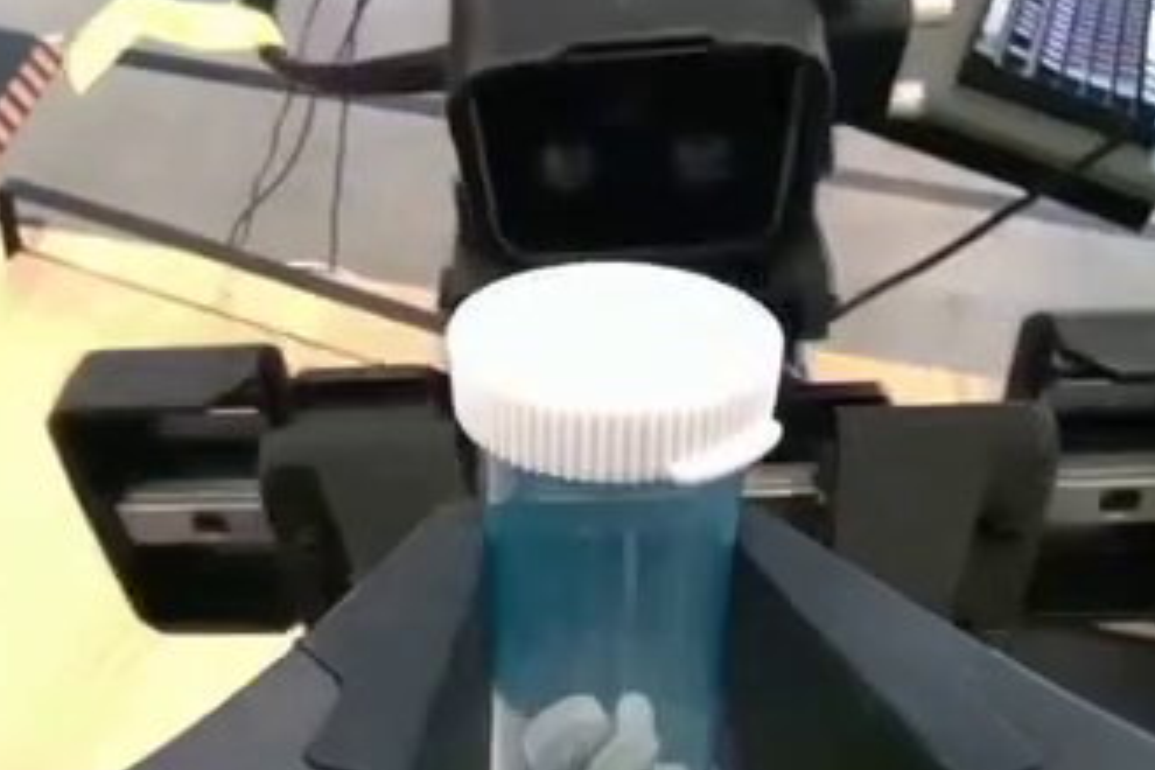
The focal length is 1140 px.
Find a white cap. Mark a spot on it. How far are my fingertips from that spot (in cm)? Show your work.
Where the fingertips would meet: pixel (597, 574), depth ≈ 11.0 cm
White cap: pixel (617, 358), depth ≈ 8.8 cm
Ahead = object depth − fingertip depth = 8.8 − 11.0 = -2.2 cm
Right of the fingertips ≈ 0.0 cm
Down from the fingertips ≈ -2.0 cm
Total distance = √(ahead² + right² + down²) = √((-2.2)² + 0.0² + (-2.0)²) = 3.0 cm
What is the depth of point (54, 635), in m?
0.365
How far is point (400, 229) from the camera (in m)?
2.106
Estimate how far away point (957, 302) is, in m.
2.137
